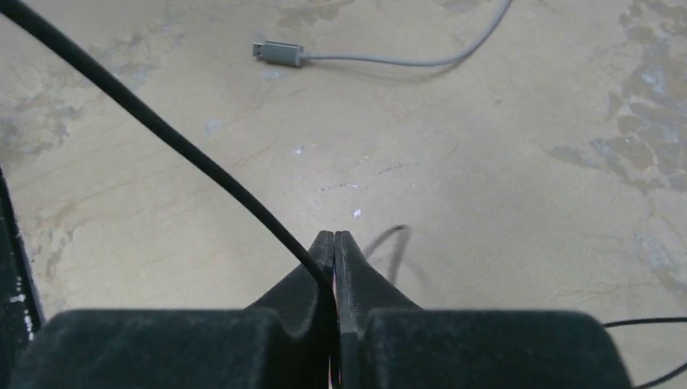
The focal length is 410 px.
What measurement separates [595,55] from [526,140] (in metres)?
0.094

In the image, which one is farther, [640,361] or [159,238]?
[159,238]

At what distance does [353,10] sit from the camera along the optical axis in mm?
374

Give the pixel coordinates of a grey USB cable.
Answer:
[279,52]

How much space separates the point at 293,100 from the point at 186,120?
9.7 cm

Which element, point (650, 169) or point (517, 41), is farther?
point (517, 41)

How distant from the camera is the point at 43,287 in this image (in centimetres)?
30.6

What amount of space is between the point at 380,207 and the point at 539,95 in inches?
5.79

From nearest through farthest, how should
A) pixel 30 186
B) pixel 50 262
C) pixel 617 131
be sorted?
pixel 617 131 < pixel 50 262 < pixel 30 186

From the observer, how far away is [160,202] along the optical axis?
32.0 cm

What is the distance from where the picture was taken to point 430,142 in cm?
30.3

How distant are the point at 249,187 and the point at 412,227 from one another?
128 mm

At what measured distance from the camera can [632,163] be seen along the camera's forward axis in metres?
0.270

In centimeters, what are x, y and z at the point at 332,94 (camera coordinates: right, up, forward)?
(-1.0, 8.2, 33.7)

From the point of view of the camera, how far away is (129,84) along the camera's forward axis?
0.383m

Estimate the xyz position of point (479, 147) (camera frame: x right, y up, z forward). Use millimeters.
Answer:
(98, 34, 294)

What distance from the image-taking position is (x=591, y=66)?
30.7 cm

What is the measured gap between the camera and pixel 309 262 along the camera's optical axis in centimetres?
10.8
